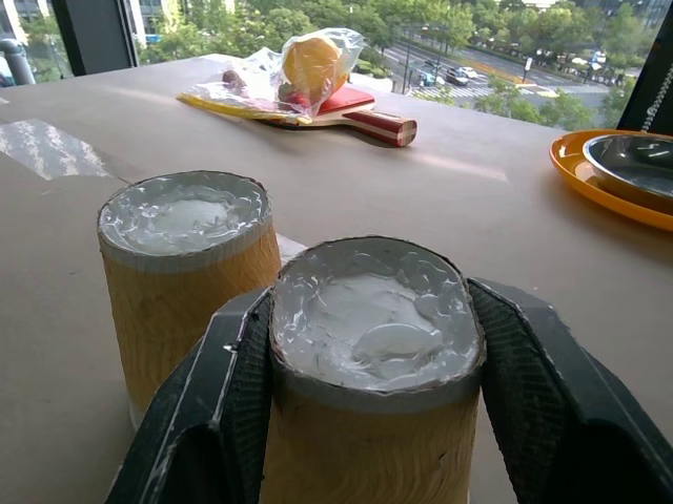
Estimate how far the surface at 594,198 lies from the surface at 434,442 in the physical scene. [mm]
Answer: Just about 310 millimeters.
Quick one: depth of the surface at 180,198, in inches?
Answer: Depth: 5.4 inches.
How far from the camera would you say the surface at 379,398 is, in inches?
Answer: Its depth is about 3.0 inches.
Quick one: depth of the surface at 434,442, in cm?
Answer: Depth: 8.4 centimeters.
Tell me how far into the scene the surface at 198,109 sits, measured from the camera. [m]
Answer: Depth: 0.504 meters.
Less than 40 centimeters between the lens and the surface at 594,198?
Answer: Yes
